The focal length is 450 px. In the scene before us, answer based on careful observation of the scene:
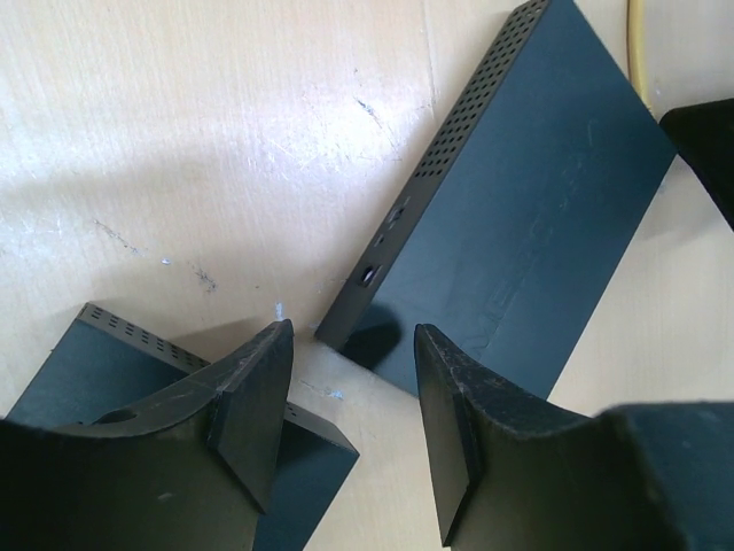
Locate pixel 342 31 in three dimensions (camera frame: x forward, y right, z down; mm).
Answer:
(156, -10, -88)

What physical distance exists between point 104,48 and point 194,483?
0.408 ft

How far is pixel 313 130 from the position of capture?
0.515 feet

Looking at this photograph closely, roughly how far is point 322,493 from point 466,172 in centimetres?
12.0

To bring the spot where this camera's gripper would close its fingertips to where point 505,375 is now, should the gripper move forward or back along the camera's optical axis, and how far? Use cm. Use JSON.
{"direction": "forward", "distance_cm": 2.0}

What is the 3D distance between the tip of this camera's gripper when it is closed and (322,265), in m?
0.030

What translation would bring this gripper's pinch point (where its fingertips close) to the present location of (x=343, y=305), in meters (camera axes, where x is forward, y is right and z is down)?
(0.011, -0.004, -0.008)

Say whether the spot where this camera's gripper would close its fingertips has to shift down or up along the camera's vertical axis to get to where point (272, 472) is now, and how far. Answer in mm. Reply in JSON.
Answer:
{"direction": "down", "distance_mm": 36}

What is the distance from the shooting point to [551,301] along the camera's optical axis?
0.572ft

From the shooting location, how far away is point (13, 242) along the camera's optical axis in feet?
0.411

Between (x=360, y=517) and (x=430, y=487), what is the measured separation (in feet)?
0.115

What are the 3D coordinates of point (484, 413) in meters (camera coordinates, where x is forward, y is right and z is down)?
(0.073, 0.019, 0.021)

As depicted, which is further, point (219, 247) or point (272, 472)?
point (219, 247)

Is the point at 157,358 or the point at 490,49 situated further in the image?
the point at 490,49

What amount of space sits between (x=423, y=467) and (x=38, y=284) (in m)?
0.162

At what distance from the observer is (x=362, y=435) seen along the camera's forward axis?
184 mm

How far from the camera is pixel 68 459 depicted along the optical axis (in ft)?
0.148

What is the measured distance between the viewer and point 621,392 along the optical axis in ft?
0.829

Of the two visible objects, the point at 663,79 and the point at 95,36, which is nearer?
the point at 95,36

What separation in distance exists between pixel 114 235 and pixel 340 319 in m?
0.076

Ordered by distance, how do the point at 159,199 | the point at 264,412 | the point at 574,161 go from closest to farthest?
1. the point at 264,412
2. the point at 159,199
3. the point at 574,161

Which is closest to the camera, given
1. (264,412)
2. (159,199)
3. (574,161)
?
(264,412)

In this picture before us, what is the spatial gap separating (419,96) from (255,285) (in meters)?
0.095

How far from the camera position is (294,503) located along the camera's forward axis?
0.148 metres

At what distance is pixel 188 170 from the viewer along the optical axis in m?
0.142

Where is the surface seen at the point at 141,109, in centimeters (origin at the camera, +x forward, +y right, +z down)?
(13.4, -6.9, -5.2)

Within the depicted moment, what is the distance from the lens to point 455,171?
0.503 feet
